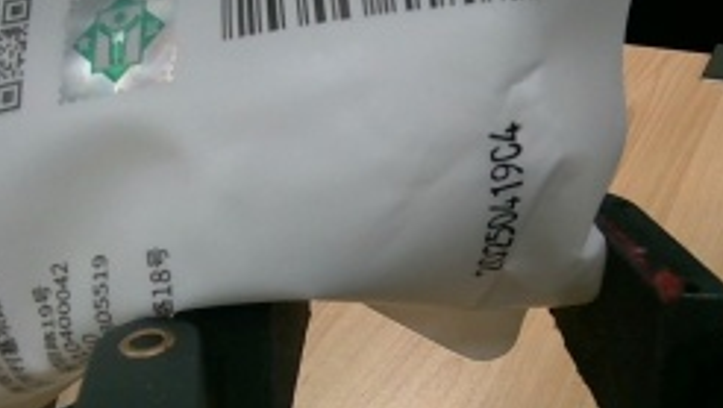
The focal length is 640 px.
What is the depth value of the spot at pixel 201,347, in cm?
6.5

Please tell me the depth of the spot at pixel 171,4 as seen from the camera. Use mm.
64

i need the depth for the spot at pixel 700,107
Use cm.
32.5

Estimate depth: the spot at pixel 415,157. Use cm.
6.1

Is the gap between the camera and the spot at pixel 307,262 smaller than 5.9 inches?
yes

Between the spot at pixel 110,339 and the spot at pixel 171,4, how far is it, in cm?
3.4

